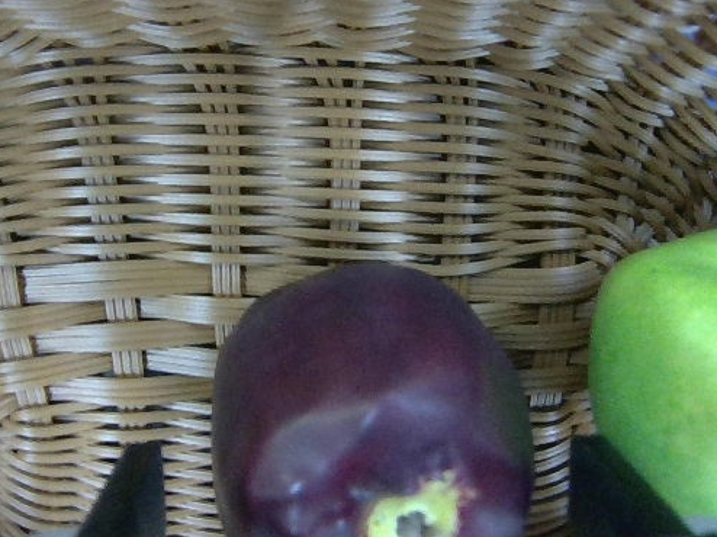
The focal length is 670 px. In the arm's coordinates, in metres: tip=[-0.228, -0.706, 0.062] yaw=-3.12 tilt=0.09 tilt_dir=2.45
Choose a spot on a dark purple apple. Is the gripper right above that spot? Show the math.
Dark purple apple: pixel (367, 415)
Going straight down, the gripper lands at: (363, 459)
Error right in the image ≈ -0.002 m
Error up in the image ≈ 0.024 m
Image right, in the arm's axes = (cos(yaw), sin(yaw)) = (cos(-3.12), sin(-3.12)) = (-1.000, -0.022)
Image up, in the arm's axes = (-sin(yaw), cos(yaw)) = (0.022, -1.000)
Move = error right · image right + error up · image up = -0.002 · (-1.000, -0.022) + 0.024 · (0.022, -1.000) = (0.003, -0.024) m
Goal = tip + move = (-0.228, -0.706) + (0.003, -0.024) = (-0.225, -0.730) m
Distance to move = √(0.003² + (-0.024)²) = 0.024 m
Lined up (within 0.02 m)? 0.024 ≥ 0.02, so no
